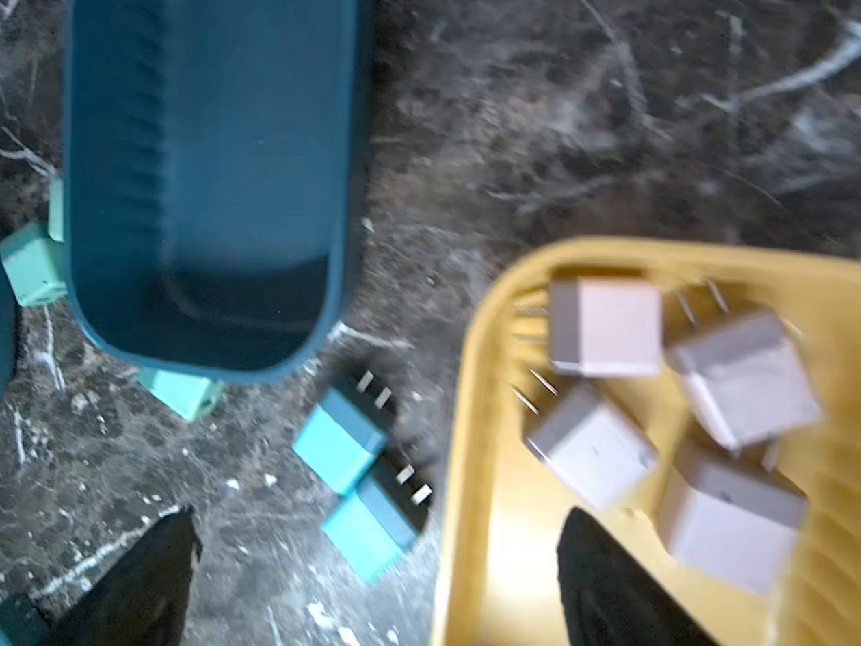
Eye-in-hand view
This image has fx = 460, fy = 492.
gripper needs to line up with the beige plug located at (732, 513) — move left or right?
right
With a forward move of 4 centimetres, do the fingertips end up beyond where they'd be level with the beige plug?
no
